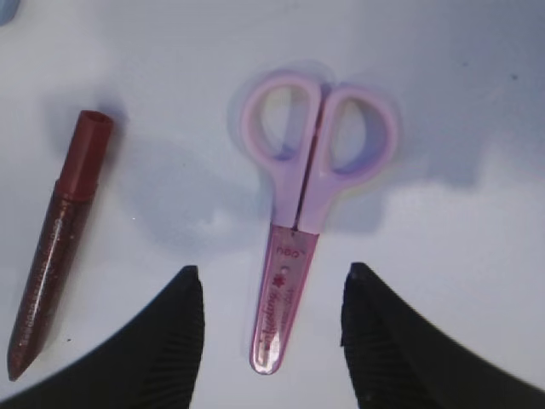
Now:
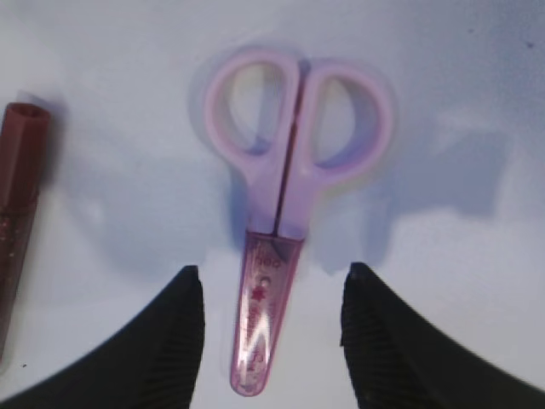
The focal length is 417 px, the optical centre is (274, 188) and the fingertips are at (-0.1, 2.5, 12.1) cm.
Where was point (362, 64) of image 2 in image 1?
[373, 88]
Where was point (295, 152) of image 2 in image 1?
[315, 159]
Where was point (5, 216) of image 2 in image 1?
[71, 203]
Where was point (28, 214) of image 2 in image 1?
[89, 202]
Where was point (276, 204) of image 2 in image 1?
[297, 202]
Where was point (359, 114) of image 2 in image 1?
[370, 130]
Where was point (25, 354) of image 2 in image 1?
[72, 328]
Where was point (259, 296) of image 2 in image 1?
[279, 283]
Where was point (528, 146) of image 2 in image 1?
[512, 159]
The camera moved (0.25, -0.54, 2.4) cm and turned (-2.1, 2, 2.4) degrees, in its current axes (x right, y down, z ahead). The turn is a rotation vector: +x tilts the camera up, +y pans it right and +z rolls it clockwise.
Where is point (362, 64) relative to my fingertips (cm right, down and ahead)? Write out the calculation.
Same point in image 1: (373, 88)
Lens distortion: small
Without the rotation = (373, 88) rotated by (2.1, -2, -2.4) degrees = (354, 69)
Shift in x = 354 − 362 = -8 px, too small to triangulate
Estimated depth ≈ 11.5 cm
Right of the camera = (x − centre x) × depth ÷ focal length = (362 − 274) × 11.5 ÷ 417 = 2.4 cm
Down from the camera = (y − centre y) × depth ÷ focal length = (64 − 188) × 11.5 ÷ 417 = -3.4 cm
From the fingertips = (right, down, depth) − fingertips = (2.4, -3.4, 11.5) − (-0.1, 2.5, 12.1) = (2.5, -5.9, -0.6) cm
Would closing now pinch that exact spot? no
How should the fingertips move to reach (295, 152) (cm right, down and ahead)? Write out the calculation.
Same point in image 1: (315, 159)
Lens distortion: small
Without the rotation = (315, 159) rotated by (2.1, -2, -2.4) degrees = (299, 142)
Shift in y = 142 − 152 = -10 px
Pixels from centre = 142 − 188 = -46 px
Depth = (focal length × move down − pixels from centre × move ahead) ÷ shift = (417 × (-0.54) − (-46) × 2.4) ÷ (-10) = (-225.18 − (-110.4)) ÷ (-10) = -114.78 ÷ (-10) = 11.5 cm
Right of the camera = (x − centre x) × depth ÷ focal length = (295 − 274) × 11.5 ÷ 417 = 0.6 cm
Down from the camera = (y − centre y) × depth ÷ focal length = (152 − 188) × 11.5 ÷ 417 = -1.0 cm
From the fingertips = (right, down, depth) − fingertips = (0.6, -1.0, 11.5) − (-0.1, 2.5, 12.1) = (0.7, -3.5, -0.6) cm
Would closing now pinch that exact spot? no
